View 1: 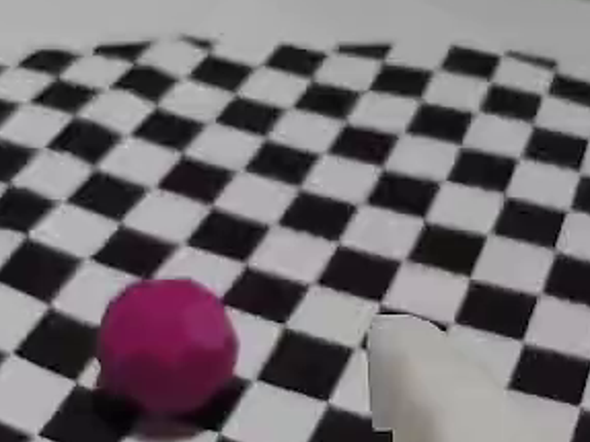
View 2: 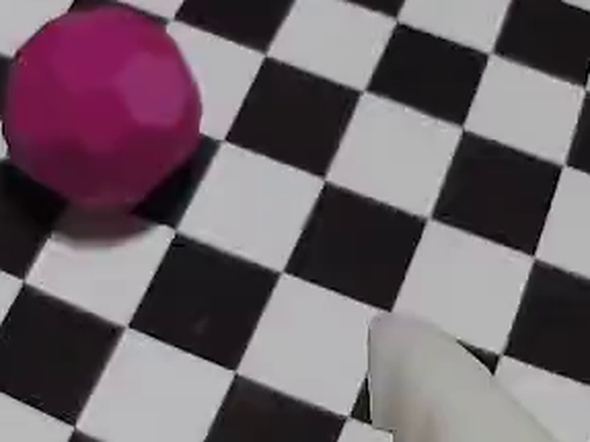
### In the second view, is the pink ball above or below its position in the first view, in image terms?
above

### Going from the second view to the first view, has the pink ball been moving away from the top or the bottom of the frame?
the top

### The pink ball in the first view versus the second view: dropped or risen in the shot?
dropped

